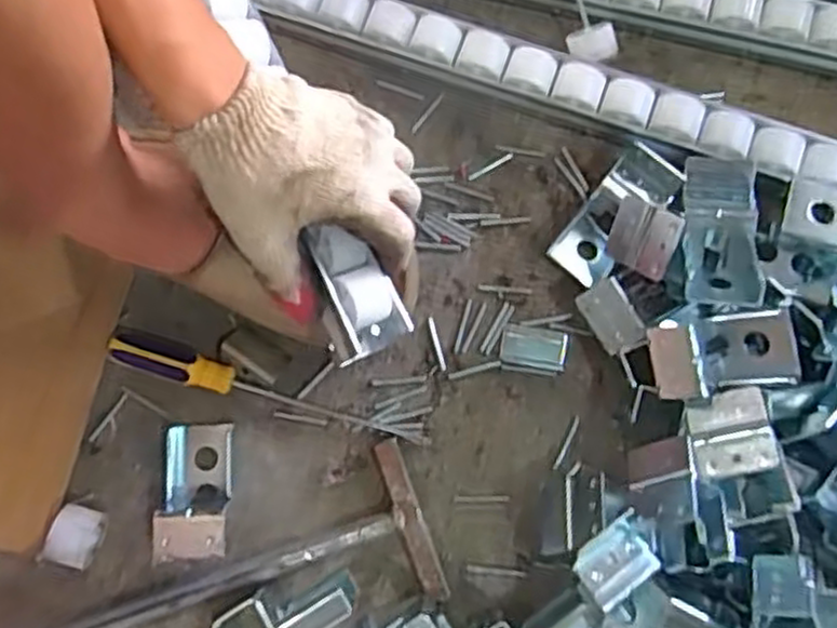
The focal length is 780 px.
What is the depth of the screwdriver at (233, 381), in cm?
53.6
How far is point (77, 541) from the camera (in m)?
0.501
